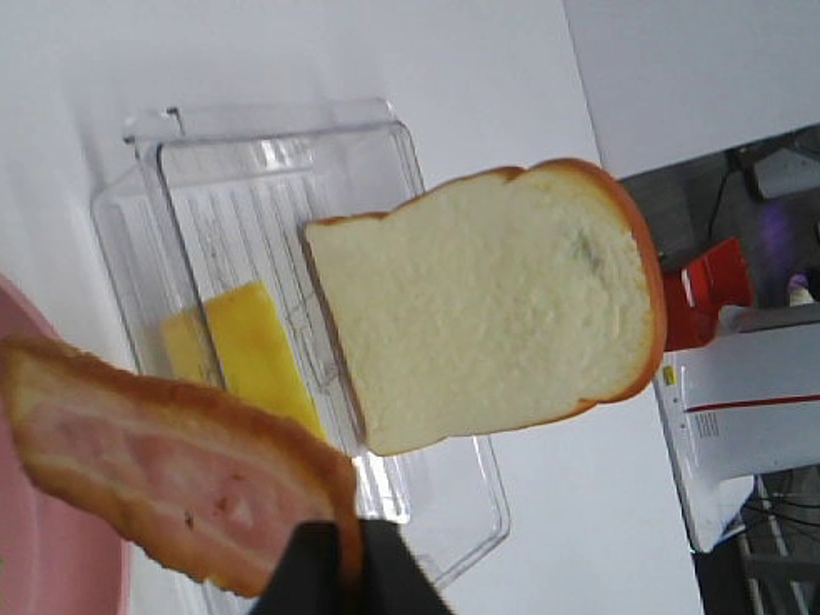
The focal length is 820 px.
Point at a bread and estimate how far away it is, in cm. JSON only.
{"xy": [497, 304], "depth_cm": 31.8}
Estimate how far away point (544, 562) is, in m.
0.478
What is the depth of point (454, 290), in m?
0.326
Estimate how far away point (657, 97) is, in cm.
55.8
